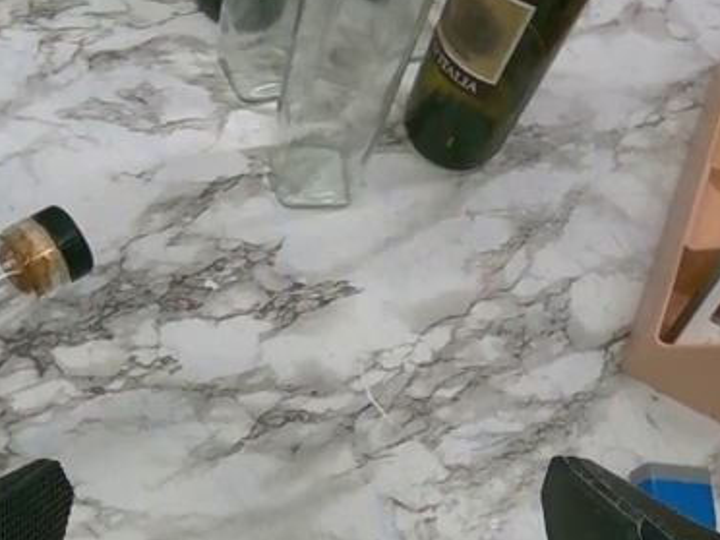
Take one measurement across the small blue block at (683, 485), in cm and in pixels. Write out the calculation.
True span ≈ 4.6 cm
Opposite edges: (645, 463), (714, 503)
Span in the image = √((714 − 645)² + (503 − 463)²) = 80 px
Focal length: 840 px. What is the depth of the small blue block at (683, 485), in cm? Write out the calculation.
Depth = focal length × true span ÷ span in the image = 840 × 4.6 ÷ 80 = 48.3 cm
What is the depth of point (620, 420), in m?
0.525
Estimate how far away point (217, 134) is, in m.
0.548
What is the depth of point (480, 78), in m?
0.501
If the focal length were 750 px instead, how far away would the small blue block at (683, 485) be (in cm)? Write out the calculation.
Depth = focal length × true span ÷ span in the image = 750 × 4.6 ÷ 80 = 43.1 cm
